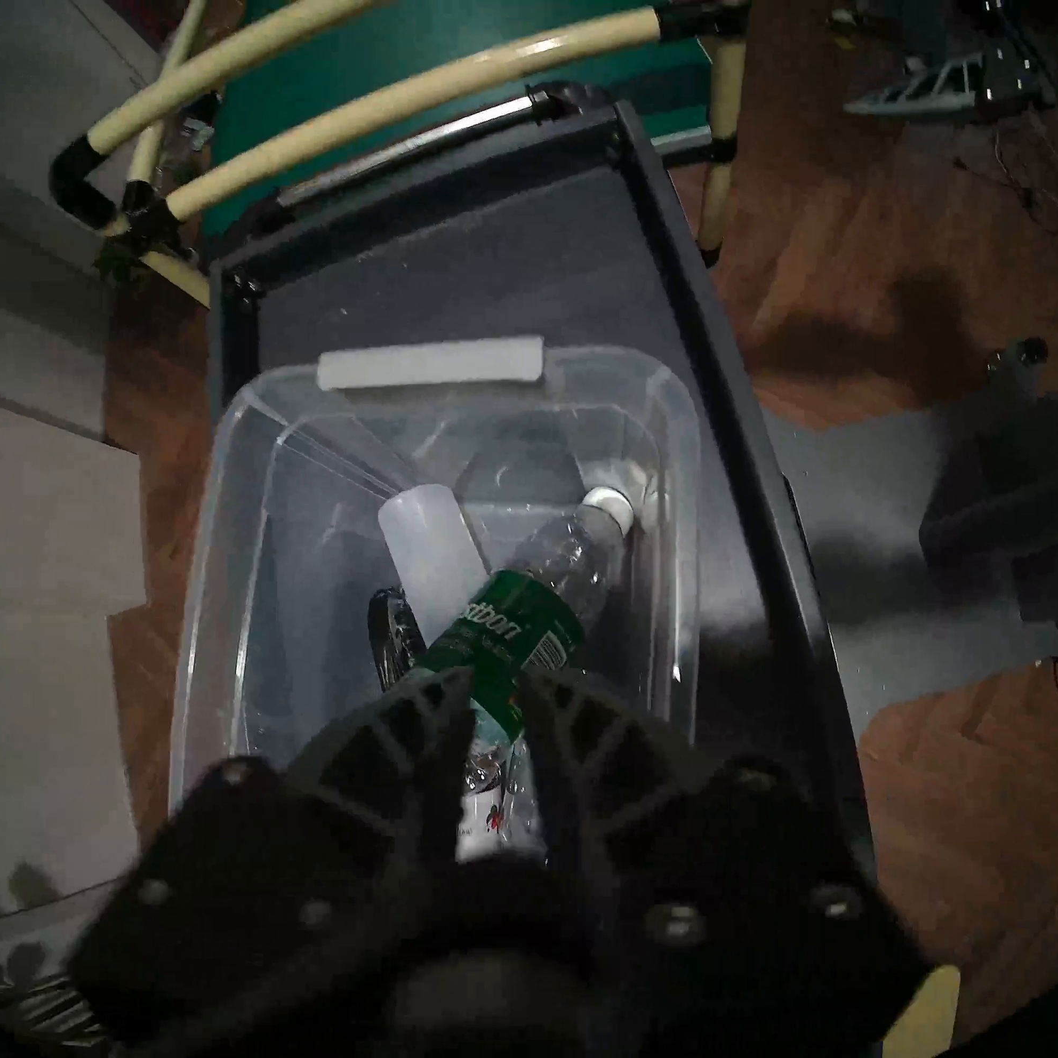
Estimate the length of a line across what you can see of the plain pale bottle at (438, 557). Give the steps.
Physical size ≈ 5.3 cm
Edge pixels: (398, 575), (475, 542)
Size in pixels = √((475 - 398)² + (575 - 542)²) = 84 px
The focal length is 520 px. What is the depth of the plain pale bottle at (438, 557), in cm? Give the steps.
Distance from the camera = focal length · physical size / size in pixels = 520 · 5.3 / 84 = 32.8 cm
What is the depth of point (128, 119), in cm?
31.6
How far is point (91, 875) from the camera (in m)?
1.20
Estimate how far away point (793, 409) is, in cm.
108.3
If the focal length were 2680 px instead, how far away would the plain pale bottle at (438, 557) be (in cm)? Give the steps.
Distance from the camera = focal length · physical size / size in pixels = 2680 · 5.3 / 84 = 169.1 cm
